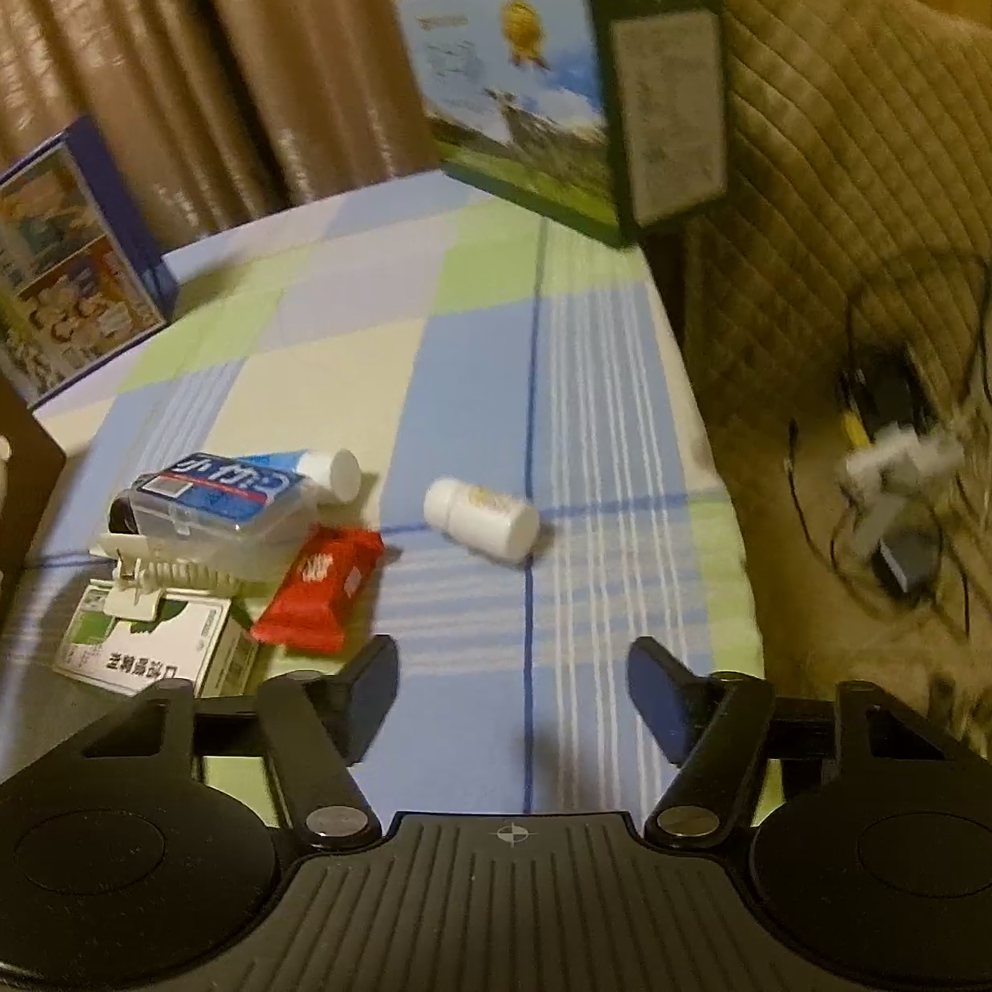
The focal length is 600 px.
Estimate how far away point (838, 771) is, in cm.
6.2
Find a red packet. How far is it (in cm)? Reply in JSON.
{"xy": [311, 607], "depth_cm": 24.6}
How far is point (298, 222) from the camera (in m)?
0.565
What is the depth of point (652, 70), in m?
0.303
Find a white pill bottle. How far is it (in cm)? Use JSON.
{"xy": [493, 524], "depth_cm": 25.3}
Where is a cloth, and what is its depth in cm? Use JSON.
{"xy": [422, 325], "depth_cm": 39.0}
